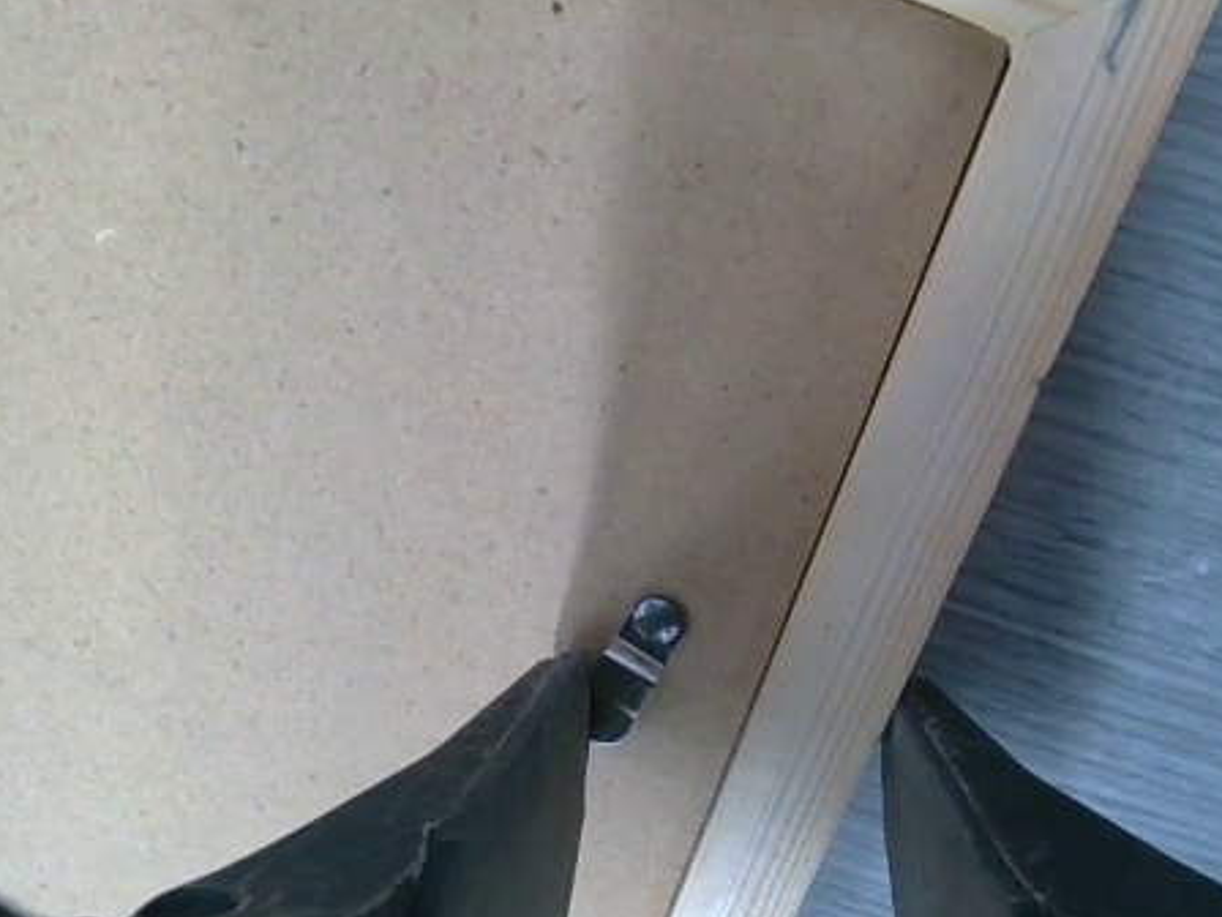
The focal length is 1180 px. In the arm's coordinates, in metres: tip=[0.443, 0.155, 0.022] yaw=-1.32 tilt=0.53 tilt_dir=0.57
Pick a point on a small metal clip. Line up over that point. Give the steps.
Small metal clip: at (642, 634)
Spot straight below the gripper: (732, 694)
Offset right in the picture ≈ -0.010 m
Offset up in the picture ≈ 0.010 m
Picture right, in the arm's axes = (cos(yaw), sin(yaw)) = (cos(-1.32), sin(-1.32)) = (0.248, -0.969)
Picture up, in the arm's axes = (-sin(yaw), cos(yaw)) = (0.969, 0.248)
Move = offset right * picture right + offset up * picture up = -0.010 * (0.248, -0.969) + 0.010 * (0.969, 0.248) = (0.007, 0.012) m
New position = tip + move = (0.443, 0.155) + (0.007, 0.012) = (0.450, 0.167) m
Length of the move = sqrt(0.007^2 + 0.012^2) = 0.014 m
Lined up already (within 0.02 m)? 0.014 < 0.02, so yes
